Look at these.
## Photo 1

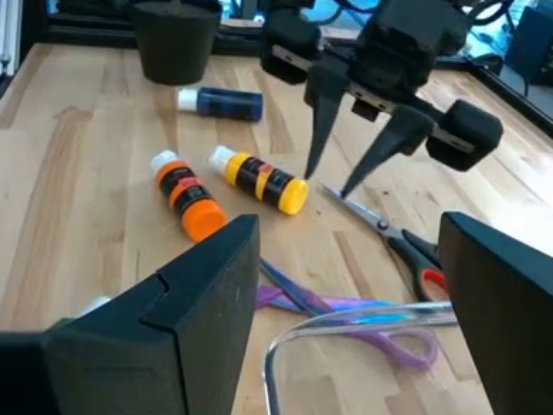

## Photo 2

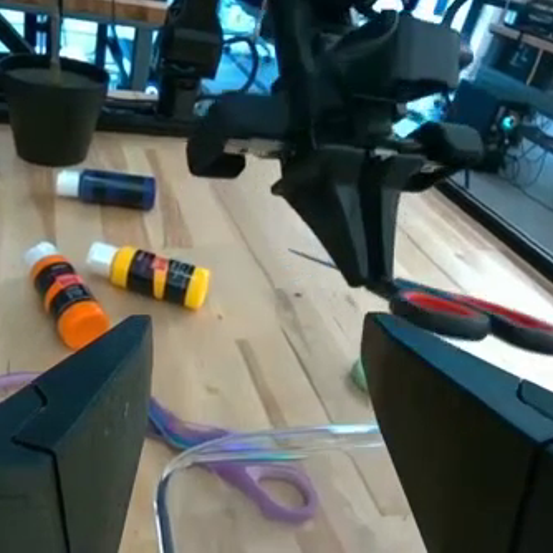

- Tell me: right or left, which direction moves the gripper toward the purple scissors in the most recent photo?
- Left
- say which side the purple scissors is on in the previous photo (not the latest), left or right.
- Right
